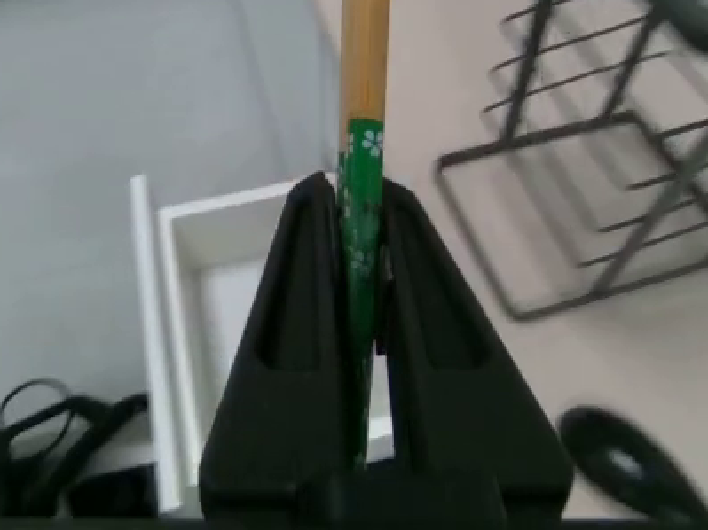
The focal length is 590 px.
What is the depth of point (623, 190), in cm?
35.5
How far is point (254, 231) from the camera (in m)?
0.73
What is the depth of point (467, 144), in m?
0.38
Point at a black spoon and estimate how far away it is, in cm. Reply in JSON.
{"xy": [621, 451], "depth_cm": 26.6}
